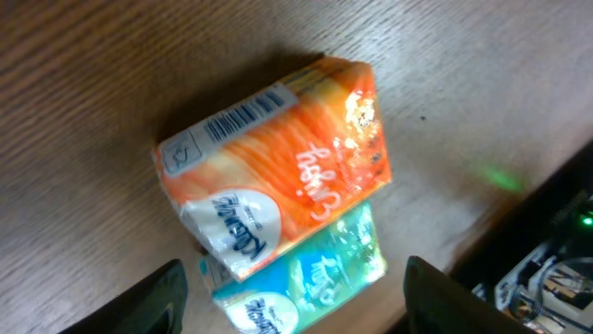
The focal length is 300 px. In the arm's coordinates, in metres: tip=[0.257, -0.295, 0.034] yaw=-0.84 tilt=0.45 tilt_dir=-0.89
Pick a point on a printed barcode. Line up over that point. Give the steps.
Printed barcode: at (232, 120)
Where the gripper would land: (274, 241)
Gap right in the image ≈ -0.008 m
Gap up in the image ≈ 0.042 m
Image right, in the arm's axes = (cos(yaw), sin(yaw)) = (cos(-0.84), sin(-0.84)) = (0.667, -0.745)
Image up, in the arm's axes = (-sin(yaw), cos(yaw)) = (0.745, 0.667)
Move = gap right × image right + gap up × image up = -0.008 × (0.667, -0.745) + 0.042 × (0.745, 0.667) = (0.026, 0.034) m
Target = tip + move = (0.257, -0.295) + (0.026, 0.034) = (0.283, -0.261) m
Distance to move = √(0.026² + 0.034²) = 0.043 m
Lined up already (within 0.02 m)? 0.043 ≥ 0.02, so no
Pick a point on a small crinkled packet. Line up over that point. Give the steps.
Small crinkled packet: at (321, 273)
Where the gripper would land: (274, 241)
Gap right in the image ≈ 0.022 m
Gap up in the image ≈ -0.028 m
Image right, in the arm's axes = (cos(yaw), sin(yaw)) = (cos(-0.84), sin(-0.84)) = (0.667, -0.745)
Image up, in the arm's axes = (-sin(yaw), cos(yaw)) = (0.745, 0.667)
Move = gap right × image right + gap up × image up = 0.022 × (0.667, -0.745) + (-0.028) × (0.745, 0.667) = (-0.006, -0.035) m
Target = tip + move = (0.257, -0.295) + (-0.006, -0.035) = (0.251, -0.330) m
Distance to move = √((-0.006)² + (-0.035)²) = 0.036 m
Lined up already (within 0.02 m)? 0.036 ≥ 0.02, so no
